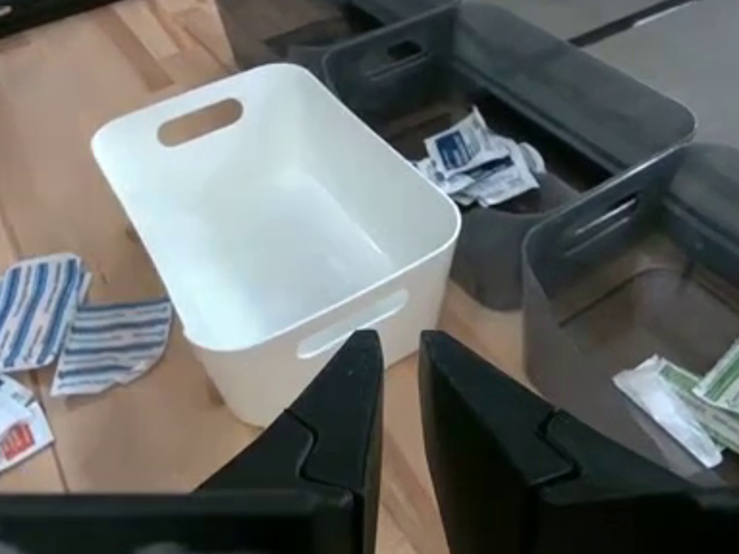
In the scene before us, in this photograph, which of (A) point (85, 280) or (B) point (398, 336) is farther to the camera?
(A) point (85, 280)

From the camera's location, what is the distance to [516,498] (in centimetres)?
6.4

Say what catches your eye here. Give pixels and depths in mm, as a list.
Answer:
- tray (280, 230): 407 mm

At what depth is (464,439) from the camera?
81mm

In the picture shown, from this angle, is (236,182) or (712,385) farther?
(236,182)

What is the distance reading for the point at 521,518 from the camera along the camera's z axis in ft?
0.206

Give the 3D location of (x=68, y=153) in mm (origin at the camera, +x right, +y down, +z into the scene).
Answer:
(-236, -97, 479)

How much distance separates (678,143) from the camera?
313mm

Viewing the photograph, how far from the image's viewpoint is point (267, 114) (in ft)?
1.339

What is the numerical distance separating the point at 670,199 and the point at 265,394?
23.8cm

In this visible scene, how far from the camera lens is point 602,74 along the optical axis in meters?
0.377

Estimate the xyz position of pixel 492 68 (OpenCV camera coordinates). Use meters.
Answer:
(0.089, -0.150, 0.449)

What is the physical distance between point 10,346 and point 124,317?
64mm

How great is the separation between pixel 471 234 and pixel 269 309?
0.411ft

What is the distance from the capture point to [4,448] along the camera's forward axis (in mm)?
308

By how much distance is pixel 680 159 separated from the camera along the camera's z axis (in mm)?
321

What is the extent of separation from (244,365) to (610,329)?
0.654 ft

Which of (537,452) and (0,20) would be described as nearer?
(537,452)
